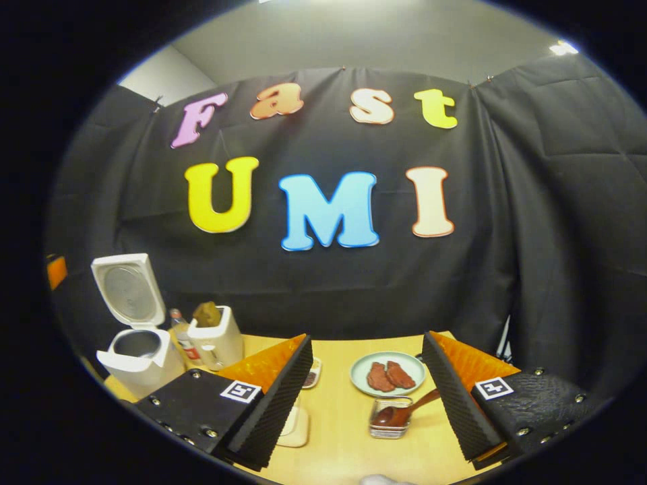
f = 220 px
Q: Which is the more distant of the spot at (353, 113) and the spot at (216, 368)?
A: the spot at (353, 113)
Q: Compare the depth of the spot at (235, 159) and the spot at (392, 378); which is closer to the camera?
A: the spot at (392, 378)
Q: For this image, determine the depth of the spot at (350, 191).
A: approximately 77.1 cm
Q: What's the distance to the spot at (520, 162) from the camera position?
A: approximately 56.6 cm
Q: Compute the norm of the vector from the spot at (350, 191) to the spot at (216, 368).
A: approximately 79.9 cm
